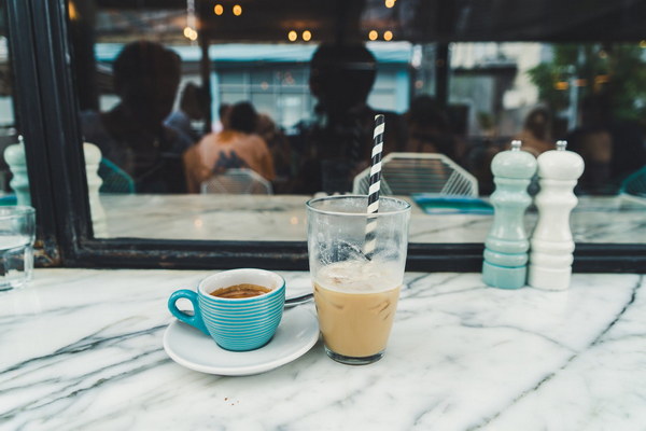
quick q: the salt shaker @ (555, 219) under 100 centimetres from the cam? Yes.
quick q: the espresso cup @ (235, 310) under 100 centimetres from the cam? Yes.
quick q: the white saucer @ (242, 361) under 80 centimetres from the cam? Yes.
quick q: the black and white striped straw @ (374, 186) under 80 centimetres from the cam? Yes.
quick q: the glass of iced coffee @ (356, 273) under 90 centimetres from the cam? Yes.
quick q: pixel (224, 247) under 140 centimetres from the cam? Yes.
